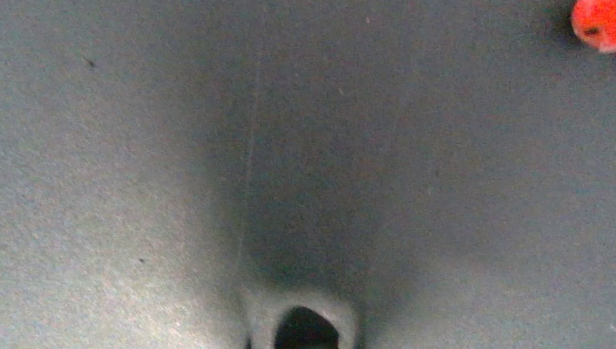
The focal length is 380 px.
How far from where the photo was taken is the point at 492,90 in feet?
0.300

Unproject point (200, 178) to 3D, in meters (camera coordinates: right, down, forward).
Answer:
(-0.027, 0.001, 0.095)

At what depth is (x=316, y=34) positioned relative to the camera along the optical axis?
87 mm

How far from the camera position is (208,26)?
85 millimetres

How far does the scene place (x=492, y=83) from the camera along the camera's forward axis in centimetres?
9.1

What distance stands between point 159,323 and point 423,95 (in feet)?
0.307

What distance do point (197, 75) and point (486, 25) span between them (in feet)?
0.224

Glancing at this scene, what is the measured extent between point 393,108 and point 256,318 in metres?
0.068

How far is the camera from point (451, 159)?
9.6 cm

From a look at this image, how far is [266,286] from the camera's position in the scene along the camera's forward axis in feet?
0.338

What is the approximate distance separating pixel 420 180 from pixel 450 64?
0.029 meters

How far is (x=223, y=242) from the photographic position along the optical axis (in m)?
0.099

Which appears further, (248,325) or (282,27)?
(248,325)

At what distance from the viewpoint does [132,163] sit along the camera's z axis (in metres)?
0.093

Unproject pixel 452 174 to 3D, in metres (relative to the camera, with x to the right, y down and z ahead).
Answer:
(0.036, 0.000, 0.097)

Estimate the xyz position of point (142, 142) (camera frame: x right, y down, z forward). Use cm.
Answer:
(-4.1, -0.8, 9.2)

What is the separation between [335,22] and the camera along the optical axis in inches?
3.39

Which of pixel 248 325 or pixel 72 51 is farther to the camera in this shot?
pixel 248 325

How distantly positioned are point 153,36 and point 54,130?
1.37 inches
